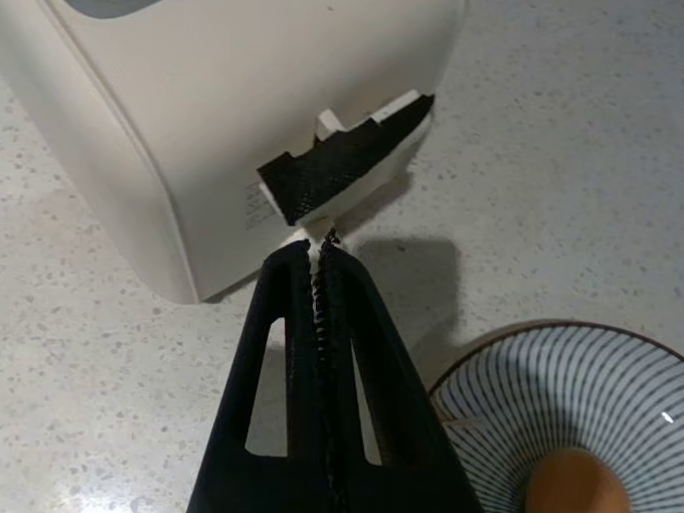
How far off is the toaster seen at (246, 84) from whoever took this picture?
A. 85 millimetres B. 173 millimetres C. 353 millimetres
B. 173 millimetres
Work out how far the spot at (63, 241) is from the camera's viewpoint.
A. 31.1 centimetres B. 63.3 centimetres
A. 31.1 centimetres
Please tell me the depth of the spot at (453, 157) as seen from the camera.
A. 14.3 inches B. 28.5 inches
A. 14.3 inches
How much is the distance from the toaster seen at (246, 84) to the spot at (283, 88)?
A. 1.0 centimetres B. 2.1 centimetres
A. 1.0 centimetres
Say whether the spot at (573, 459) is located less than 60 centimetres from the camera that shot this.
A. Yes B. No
A. Yes
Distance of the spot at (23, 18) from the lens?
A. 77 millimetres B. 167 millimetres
B. 167 millimetres
